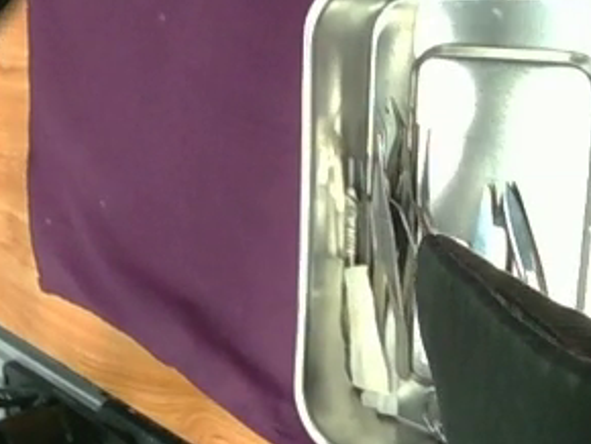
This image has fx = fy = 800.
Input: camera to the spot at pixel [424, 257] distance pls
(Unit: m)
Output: Roughly 0.149 m
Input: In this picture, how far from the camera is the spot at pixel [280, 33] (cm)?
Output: Roughly 44.6 cm
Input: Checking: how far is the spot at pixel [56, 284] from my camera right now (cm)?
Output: Roughly 64.6 cm
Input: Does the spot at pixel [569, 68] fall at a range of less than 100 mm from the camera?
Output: No
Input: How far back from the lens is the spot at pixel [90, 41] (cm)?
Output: Roughly 56.5 cm
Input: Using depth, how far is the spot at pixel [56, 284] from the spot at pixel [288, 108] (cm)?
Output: Roughly 29.7 cm
